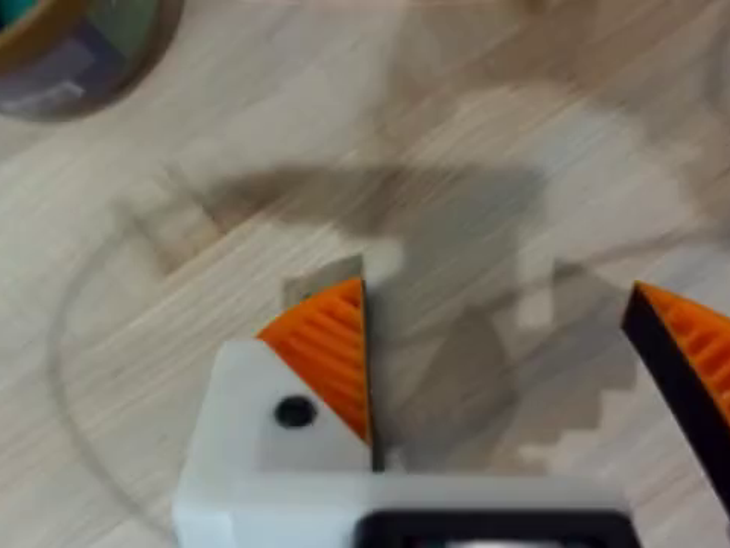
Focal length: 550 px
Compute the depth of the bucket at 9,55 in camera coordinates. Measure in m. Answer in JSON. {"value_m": 0.190}
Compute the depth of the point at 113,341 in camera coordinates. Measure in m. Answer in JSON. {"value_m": 0.281}
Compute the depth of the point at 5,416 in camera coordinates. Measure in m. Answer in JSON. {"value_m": 0.282}
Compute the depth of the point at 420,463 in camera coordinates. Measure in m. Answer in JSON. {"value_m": 0.287}
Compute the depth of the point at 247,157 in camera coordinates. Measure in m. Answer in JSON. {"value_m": 0.279}
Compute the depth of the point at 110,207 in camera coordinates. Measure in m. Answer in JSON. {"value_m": 0.278}
